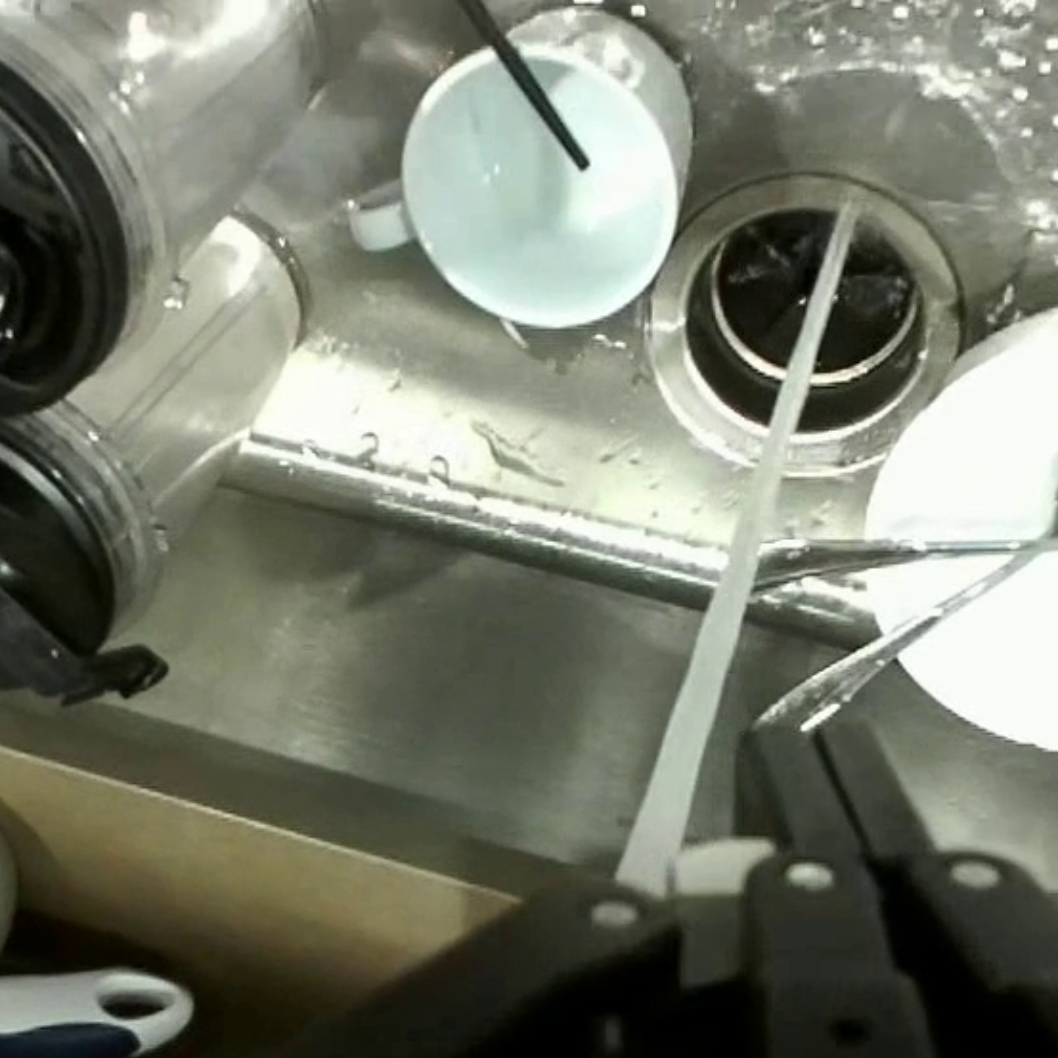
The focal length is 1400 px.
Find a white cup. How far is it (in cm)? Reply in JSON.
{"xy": [538, 232], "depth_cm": 45.6}
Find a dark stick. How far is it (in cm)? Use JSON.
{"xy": [573, 150], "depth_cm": 43.6}
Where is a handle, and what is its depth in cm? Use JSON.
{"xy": [46, 1020], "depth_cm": 49.1}
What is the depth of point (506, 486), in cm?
60.2
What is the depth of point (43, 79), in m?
0.33
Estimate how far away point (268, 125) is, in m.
0.47
